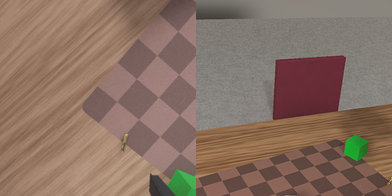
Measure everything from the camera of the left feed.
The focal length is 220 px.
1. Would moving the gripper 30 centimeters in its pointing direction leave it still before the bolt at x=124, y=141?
No
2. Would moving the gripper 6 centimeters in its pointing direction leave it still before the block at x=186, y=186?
Yes
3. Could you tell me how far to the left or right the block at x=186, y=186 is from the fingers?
Right: 13 centimeters
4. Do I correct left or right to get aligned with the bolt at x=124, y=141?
Right
